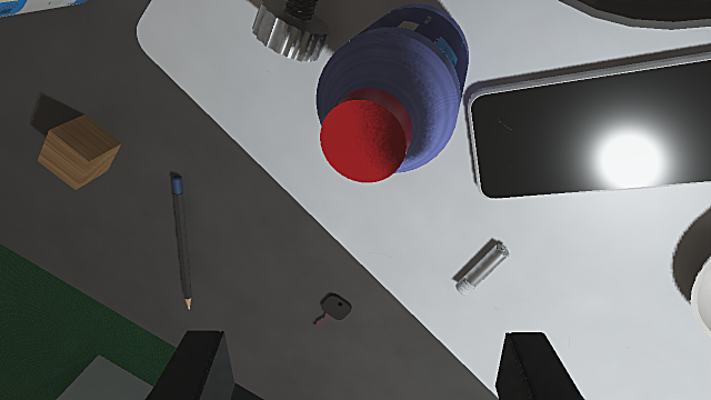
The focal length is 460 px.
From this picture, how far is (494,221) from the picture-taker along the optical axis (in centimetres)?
29.3

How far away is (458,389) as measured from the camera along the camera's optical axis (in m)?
0.38

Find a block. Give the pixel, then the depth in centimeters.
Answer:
(78,151), 31.4 centimeters

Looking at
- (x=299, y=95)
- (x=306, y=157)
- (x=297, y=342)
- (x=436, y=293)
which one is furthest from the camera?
(x=297, y=342)

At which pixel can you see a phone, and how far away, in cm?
(594, 130), 24.2 cm

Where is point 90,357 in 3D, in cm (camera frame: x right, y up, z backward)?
(-117.6, -69.8, -204.0)

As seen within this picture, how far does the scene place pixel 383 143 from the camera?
153 mm

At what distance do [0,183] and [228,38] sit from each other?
27.3 centimetres

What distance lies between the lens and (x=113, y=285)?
0.43 meters

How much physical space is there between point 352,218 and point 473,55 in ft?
0.44

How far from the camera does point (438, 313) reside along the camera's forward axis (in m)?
0.34

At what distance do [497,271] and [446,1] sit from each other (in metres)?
0.17

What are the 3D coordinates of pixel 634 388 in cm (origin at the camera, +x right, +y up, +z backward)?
(20.0, -13.5, -32.9)

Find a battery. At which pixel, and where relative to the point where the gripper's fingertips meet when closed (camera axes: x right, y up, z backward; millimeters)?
[482, 269], offset (81, -1, -171)

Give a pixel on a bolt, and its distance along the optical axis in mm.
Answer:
(291, 28), 229 mm

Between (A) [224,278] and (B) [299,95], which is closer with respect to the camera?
(B) [299,95]

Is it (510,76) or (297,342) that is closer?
(510,76)

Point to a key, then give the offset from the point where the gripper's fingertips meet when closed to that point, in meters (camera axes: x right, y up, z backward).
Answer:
(333, 309), offset (-0.020, -0.042, -0.235)

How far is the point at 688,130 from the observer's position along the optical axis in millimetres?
231

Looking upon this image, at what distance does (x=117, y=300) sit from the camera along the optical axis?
0.44 meters

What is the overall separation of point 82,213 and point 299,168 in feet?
0.69

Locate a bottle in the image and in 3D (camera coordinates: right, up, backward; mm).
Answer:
(392, 93), at (13, 37, -160)

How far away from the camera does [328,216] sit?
0.32 meters
